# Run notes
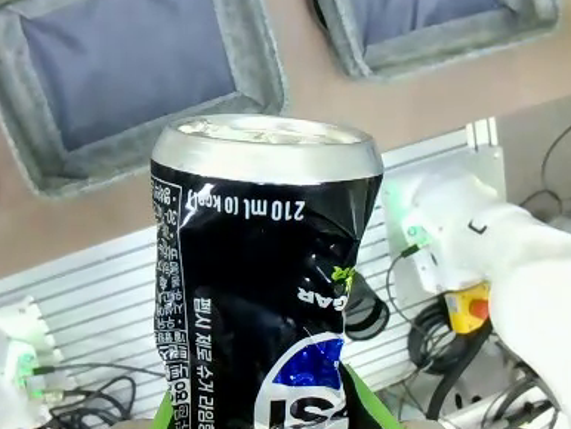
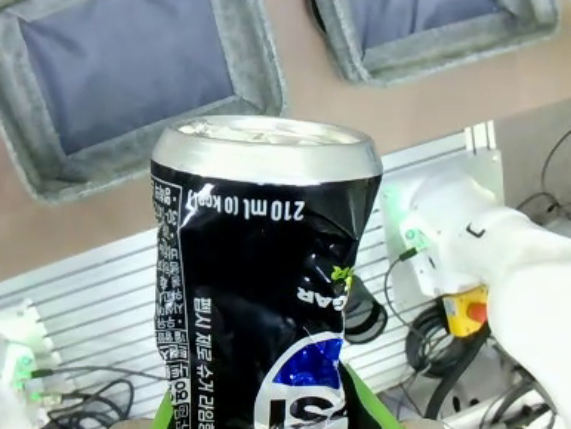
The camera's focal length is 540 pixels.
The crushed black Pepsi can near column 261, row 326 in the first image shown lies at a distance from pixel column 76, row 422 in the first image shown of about 875 millimeters.
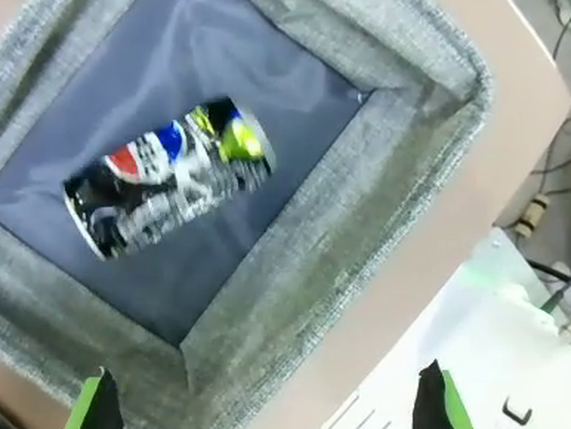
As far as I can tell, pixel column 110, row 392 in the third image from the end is 847 millimeters from the camera.
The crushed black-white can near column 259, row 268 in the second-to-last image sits 106 millimeters from the camera.
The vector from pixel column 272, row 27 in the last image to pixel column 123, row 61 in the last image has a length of 95 millimeters.
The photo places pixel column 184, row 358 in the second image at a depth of 113 millimeters.
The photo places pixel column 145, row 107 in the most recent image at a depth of 310 millimeters.
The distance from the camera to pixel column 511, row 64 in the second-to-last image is 685 millimeters.
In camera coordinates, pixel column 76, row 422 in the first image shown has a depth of 834 millimeters.
